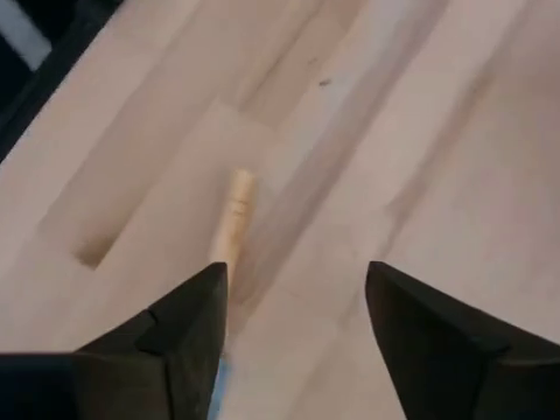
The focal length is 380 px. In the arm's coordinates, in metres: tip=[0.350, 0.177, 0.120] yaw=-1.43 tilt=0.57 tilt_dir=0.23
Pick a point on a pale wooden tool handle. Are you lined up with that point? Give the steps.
Pale wooden tool handle: pixel (237, 209)
Going straight down, the gripper lands at: (286, 285)
Offset right in the image ≈ -0.029 m
Offset up in the image ≈ 0.045 m
Image right, in the arm's axes = (cos(yaw), sin(yaw)) = (cos(-1.43), sin(-1.43)) = (0.140, -0.990)
Image up, in the arm's axes = (-sin(yaw), cos(yaw)) = (0.990, 0.140)
Move = offset right * image right + offset up * image up = -0.029 * (0.140, -0.990) + 0.045 * (0.990, 0.140) = (0.040, 0.035) m
New position = tip + move = (0.350, 0.177) + (0.040, 0.035) = (0.390, 0.212) m
Distance to move = sqrt(0.040^2 + 0.035^2) = 0.053 m
Lined up (within 0.02 m)? 0.053 >= 0.02, so no
